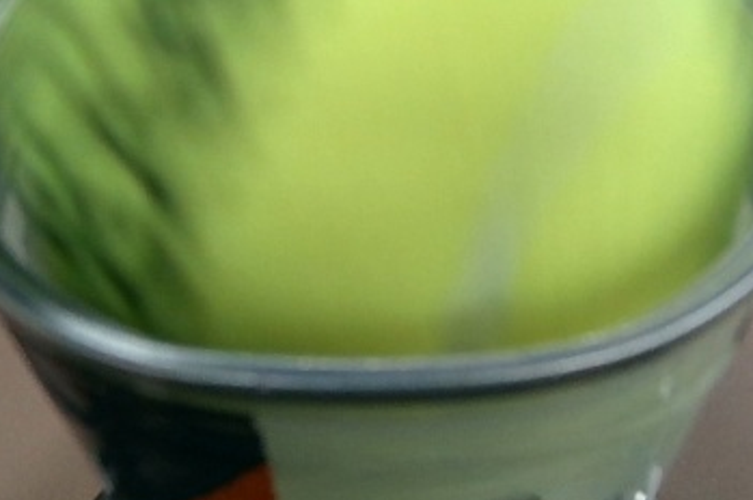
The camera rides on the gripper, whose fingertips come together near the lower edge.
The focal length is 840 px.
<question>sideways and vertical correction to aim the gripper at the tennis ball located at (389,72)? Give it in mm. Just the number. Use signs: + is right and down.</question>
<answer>[3, -81]</answer>
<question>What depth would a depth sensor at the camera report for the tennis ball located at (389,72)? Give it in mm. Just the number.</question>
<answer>125</answer>
